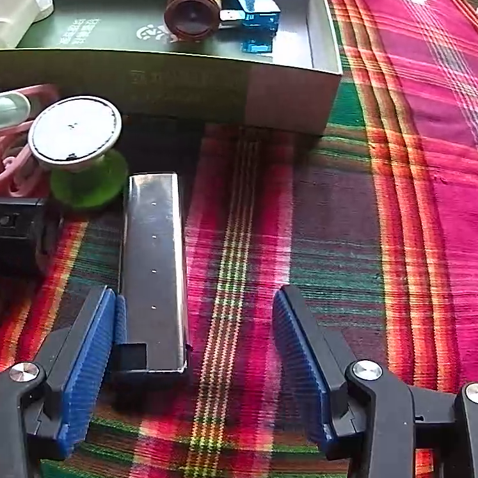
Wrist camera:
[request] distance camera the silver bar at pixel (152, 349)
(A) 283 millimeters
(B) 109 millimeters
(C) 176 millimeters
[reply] (B) 109 millimeters
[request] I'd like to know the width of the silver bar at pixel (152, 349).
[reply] 20 millimeters.
